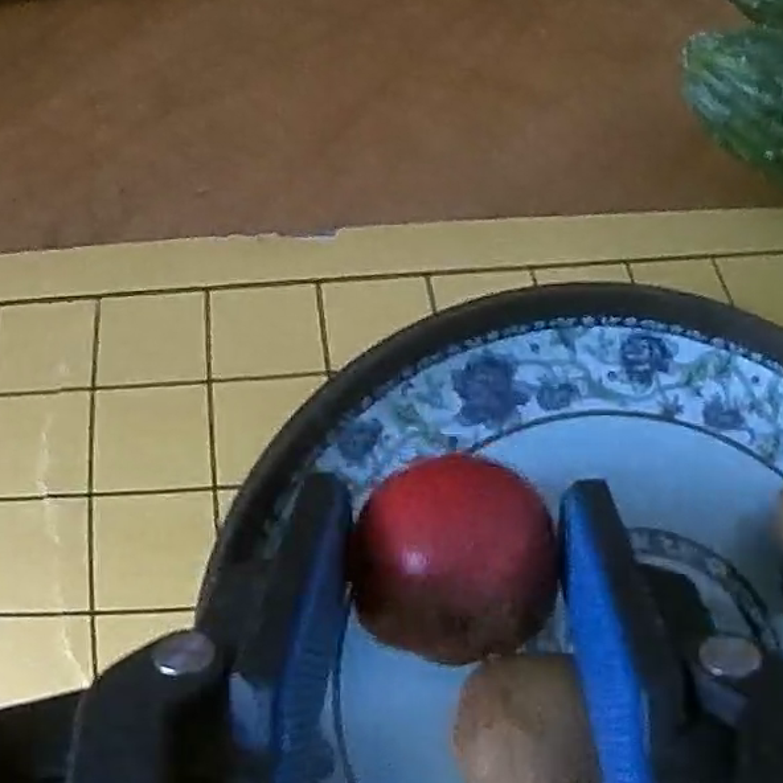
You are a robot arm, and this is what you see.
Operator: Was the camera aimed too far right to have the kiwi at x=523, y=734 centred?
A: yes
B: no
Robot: B: no
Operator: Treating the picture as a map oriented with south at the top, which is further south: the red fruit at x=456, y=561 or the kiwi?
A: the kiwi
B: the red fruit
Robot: B: the red fruit
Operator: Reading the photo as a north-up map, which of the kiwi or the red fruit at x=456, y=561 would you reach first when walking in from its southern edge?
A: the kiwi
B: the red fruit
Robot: A: the kiwi
